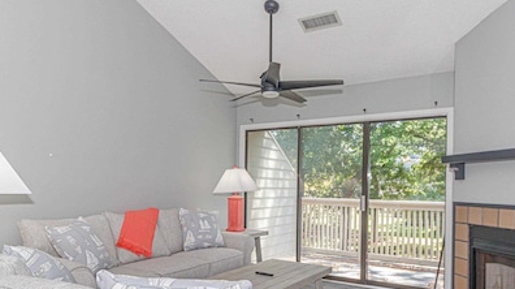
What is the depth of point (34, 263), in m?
1.81
